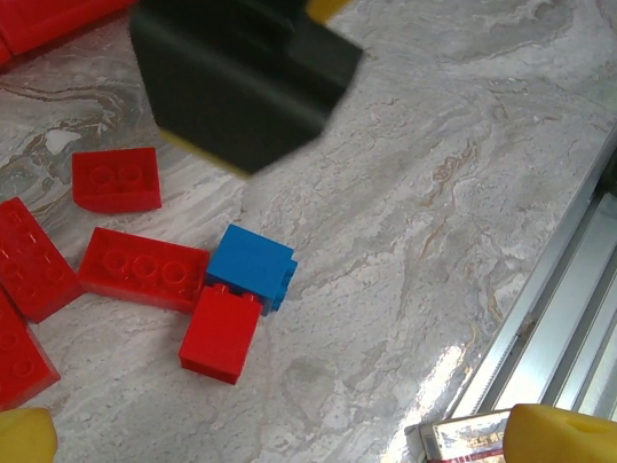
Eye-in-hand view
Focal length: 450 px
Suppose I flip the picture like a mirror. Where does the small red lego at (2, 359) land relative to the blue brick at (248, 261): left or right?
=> right
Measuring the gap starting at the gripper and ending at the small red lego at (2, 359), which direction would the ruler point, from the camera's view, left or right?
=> left
